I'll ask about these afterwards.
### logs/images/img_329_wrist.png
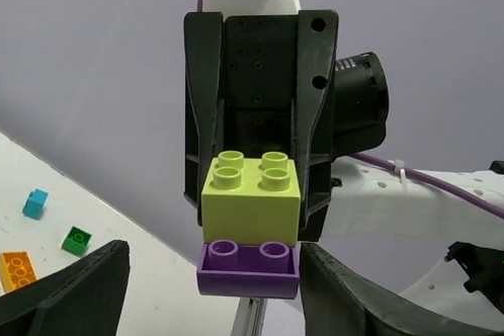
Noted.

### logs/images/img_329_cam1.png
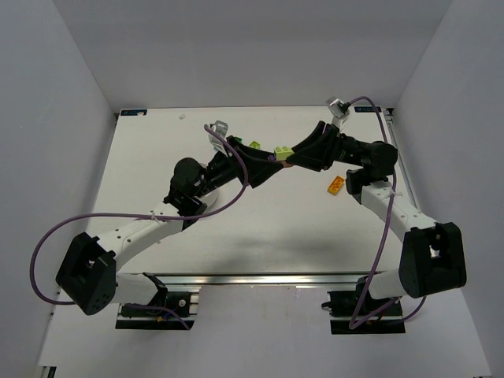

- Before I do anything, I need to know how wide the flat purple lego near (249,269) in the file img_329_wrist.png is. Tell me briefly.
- 0.6 in, roughly.
